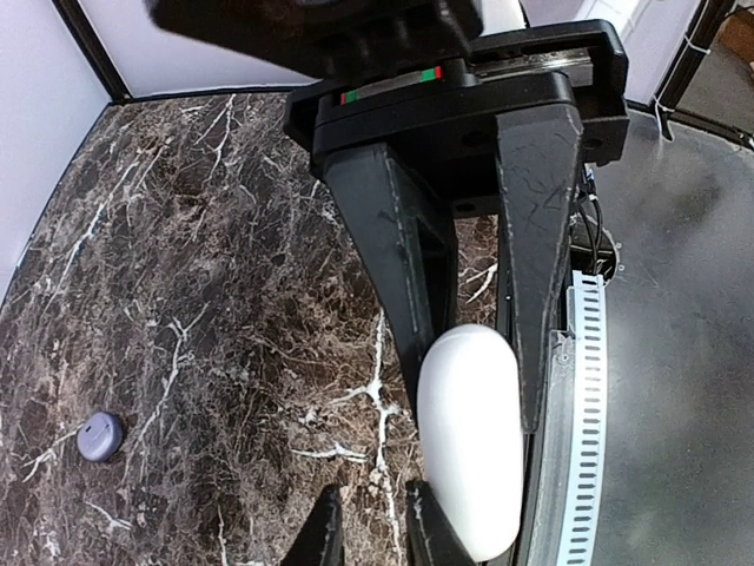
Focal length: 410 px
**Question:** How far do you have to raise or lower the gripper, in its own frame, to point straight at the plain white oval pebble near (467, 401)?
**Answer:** up by 2.8 centimeters

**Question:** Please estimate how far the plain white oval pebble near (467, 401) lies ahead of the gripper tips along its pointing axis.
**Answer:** 0.5 centimeters

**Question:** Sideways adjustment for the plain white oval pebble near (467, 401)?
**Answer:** right by 2.0 centimeters

